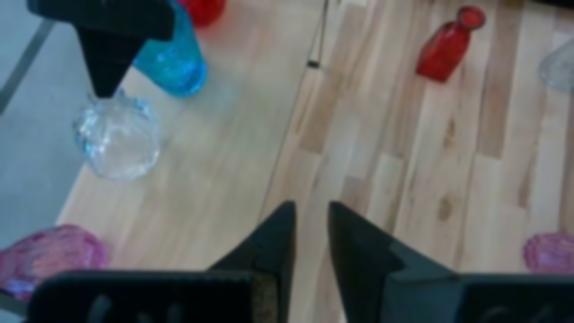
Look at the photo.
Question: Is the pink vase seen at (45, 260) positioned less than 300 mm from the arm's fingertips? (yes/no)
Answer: yes

